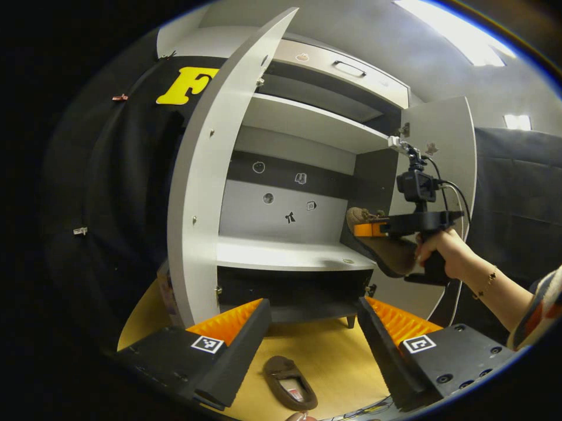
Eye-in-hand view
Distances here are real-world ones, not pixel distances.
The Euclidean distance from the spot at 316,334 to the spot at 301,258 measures 360 millimetres.
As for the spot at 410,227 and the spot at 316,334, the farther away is the spot at 316,334.
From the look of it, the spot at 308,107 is 434 millimetres from the camera.
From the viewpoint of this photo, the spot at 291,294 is 619 millimetres away.
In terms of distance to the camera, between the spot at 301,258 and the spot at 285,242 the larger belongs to the spot at 285,242.
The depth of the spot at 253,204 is 697 millimetres.
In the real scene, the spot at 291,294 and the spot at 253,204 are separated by 402 millimetres, point to point.
